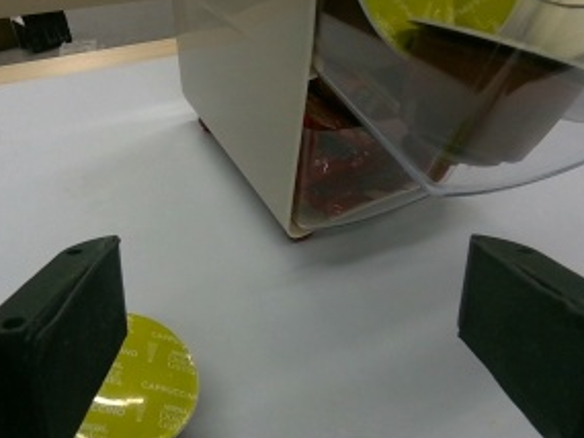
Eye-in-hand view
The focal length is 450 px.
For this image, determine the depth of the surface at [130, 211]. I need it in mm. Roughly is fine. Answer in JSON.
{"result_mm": 255}

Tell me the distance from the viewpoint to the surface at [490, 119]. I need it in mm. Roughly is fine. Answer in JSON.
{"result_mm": 120}

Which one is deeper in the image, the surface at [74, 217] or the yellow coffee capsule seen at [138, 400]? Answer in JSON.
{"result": "surface at [74, 217]"}

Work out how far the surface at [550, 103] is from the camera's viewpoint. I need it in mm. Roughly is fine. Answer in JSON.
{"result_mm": 117}

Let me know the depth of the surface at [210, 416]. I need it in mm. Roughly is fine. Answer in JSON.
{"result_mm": 174}

